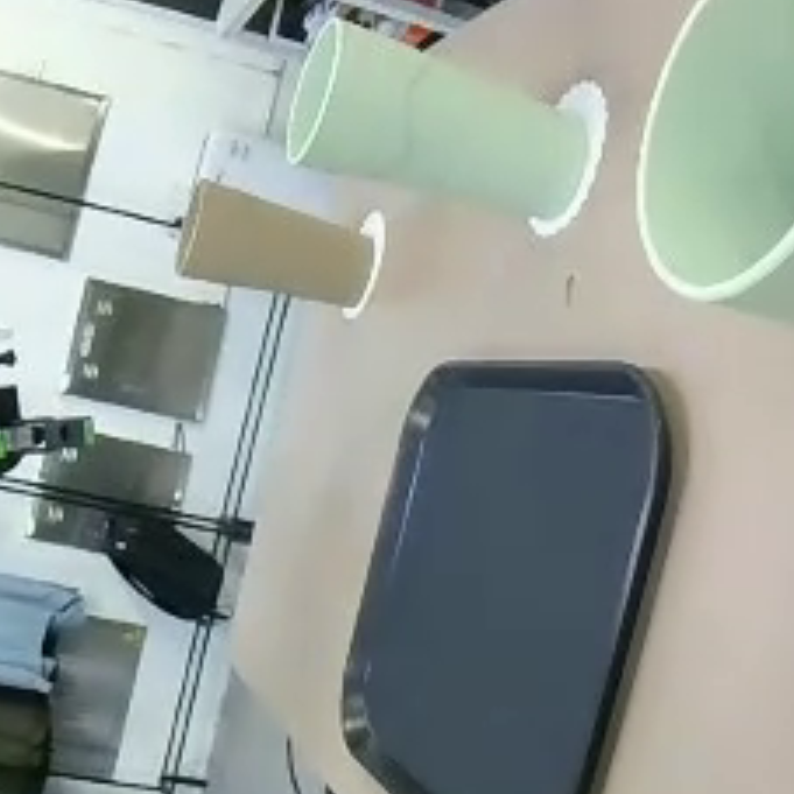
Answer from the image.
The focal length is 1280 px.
real length of the green cup at (393, 113)	173 millimetres
camera depth of the green cup at (393, 113)	642 millimetres
